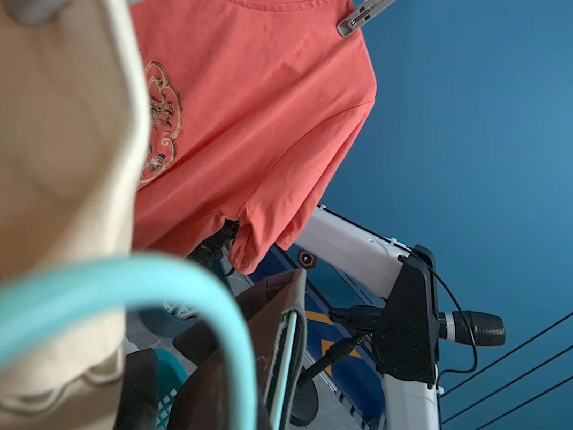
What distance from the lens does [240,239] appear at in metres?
0.395

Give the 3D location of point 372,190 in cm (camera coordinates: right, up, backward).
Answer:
(16.6, 5.0, -76.5)

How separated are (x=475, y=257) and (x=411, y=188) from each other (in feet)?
0.510

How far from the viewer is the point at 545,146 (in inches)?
25.18

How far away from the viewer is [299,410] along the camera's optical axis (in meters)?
0.664

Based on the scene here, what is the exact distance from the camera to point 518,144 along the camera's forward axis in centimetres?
65.3

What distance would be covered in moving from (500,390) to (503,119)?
17.69 inches

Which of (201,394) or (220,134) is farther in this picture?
(220,134)

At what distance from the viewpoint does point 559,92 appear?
619 millimetres

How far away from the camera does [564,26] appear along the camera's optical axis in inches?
23.58

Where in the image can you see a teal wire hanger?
(63, 307)

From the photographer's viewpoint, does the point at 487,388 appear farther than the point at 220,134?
Yes

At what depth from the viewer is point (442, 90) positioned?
2.226 ft

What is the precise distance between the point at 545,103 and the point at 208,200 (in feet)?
1.874

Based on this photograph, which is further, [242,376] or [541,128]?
[541,128]

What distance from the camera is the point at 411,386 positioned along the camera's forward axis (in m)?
0.453

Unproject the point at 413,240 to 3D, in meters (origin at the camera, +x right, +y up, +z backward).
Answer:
(0.237, -0.041, -0.750)

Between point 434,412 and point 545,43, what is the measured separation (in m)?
0.542
